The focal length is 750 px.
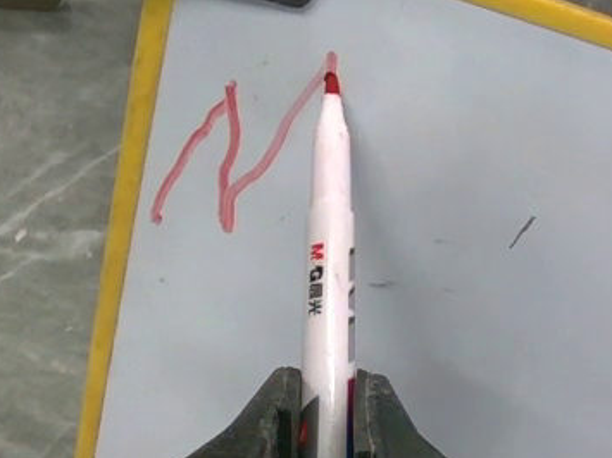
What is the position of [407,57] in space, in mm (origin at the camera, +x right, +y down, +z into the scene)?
(23, -38, 169)

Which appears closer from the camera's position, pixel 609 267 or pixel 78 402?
pixel 609 267

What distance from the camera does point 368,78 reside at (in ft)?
0.564

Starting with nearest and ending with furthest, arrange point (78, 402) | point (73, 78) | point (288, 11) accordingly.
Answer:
point (288, 11), point (78, 402), point (73, 78)

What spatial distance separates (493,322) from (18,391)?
8.99 inches

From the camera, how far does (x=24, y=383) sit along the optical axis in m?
0.342

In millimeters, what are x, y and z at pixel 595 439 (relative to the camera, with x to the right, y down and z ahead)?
(98, 72, 242)

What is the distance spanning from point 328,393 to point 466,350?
95mm

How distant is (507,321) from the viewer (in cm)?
21.2

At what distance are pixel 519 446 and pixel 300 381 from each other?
13.3 cm

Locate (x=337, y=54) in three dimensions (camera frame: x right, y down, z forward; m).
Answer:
(0.007, -0.038, 0.169)

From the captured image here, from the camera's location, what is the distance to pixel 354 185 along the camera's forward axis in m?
0.187

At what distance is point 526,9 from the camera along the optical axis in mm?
163

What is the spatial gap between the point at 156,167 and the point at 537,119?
0.300ft

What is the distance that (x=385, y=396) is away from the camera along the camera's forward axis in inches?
5.05

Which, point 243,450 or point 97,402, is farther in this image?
point 97,402

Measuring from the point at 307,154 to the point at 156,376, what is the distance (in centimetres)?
8.5

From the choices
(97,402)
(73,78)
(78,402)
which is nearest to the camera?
(97,402)

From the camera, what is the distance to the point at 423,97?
17.4 cm

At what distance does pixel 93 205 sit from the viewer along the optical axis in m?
0.376

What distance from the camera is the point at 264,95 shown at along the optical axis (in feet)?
0.571

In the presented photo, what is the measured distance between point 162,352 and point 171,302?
0.019 m

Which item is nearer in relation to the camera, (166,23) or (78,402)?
(166,23)
